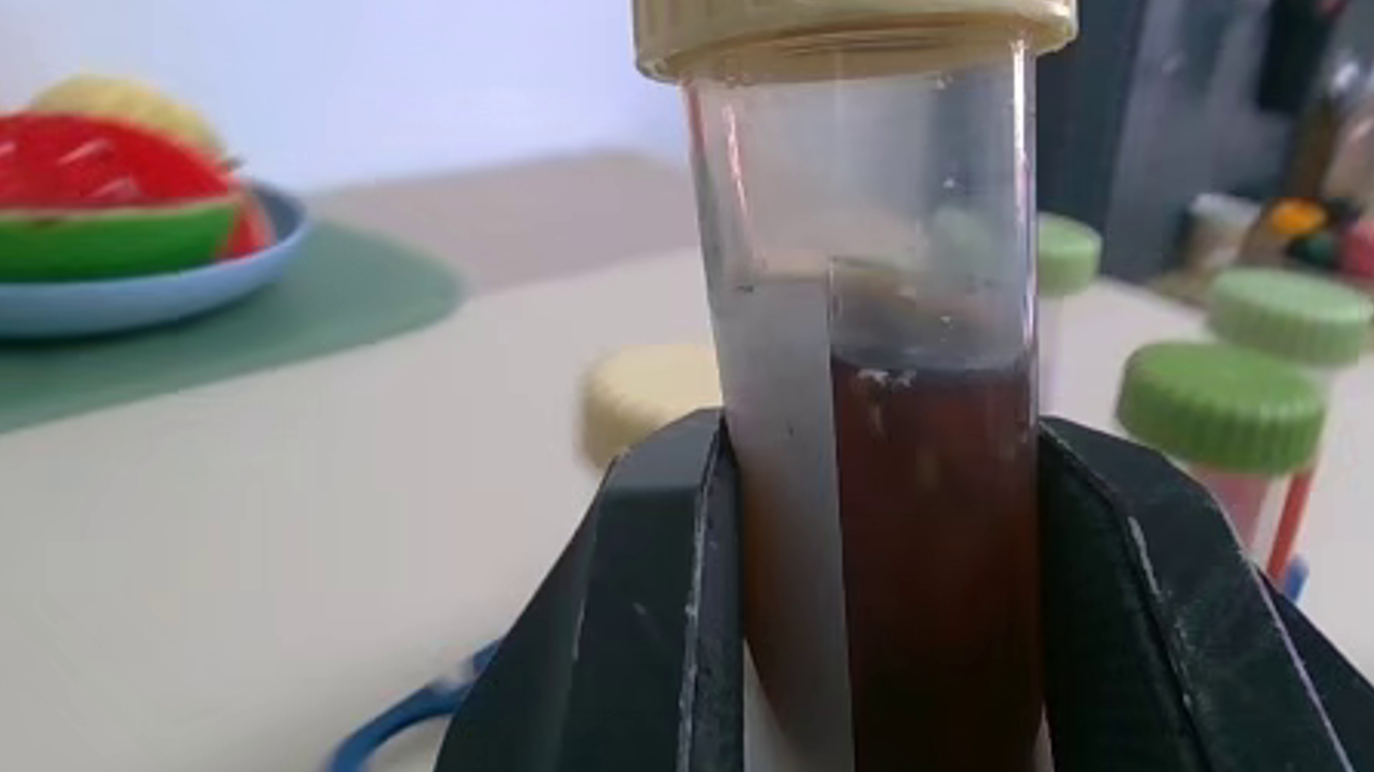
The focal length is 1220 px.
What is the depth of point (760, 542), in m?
0.091
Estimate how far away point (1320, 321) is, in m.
0.263
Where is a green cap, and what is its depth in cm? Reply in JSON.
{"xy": [1221, 407], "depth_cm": 21.0}
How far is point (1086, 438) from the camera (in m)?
0.089
